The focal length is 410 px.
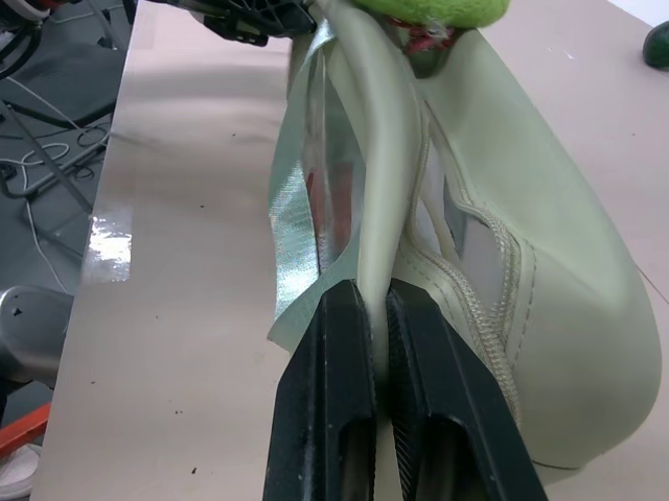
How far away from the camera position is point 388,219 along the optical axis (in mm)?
93

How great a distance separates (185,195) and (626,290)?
30.1cm

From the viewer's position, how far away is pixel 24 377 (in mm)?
361

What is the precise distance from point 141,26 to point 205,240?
1.215ft

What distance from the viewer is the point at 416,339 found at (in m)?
0.068

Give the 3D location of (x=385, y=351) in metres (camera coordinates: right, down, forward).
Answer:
(0.010, 0.020, 0.079)

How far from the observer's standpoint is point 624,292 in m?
0.096

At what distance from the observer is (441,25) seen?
15.5 centimetres

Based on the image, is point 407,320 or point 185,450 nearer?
point 407,320

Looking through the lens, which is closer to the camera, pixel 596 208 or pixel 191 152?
pixel 596 208

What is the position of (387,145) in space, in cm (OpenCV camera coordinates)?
(1.4, -2.6, 10.4)

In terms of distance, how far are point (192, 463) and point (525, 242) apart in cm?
18.6

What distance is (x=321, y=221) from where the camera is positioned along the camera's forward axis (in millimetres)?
170

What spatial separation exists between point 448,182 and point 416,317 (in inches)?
2.98

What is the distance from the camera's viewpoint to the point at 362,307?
0.078 m

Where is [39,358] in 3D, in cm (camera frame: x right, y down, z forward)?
(-25.9, 9.7, 36.0)

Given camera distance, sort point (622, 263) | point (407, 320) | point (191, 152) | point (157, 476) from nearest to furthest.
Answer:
point (407, 320), point (622, 263), point (157, 476), point (191, 152)

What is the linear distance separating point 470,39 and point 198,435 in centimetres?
22.0

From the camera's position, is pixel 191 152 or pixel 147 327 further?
pixel 191 152

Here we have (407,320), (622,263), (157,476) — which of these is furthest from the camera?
(157,476)

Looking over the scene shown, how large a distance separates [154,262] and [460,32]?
0.230 metres

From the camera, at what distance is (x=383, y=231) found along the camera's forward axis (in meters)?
0.092

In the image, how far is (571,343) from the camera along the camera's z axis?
9.3 cm
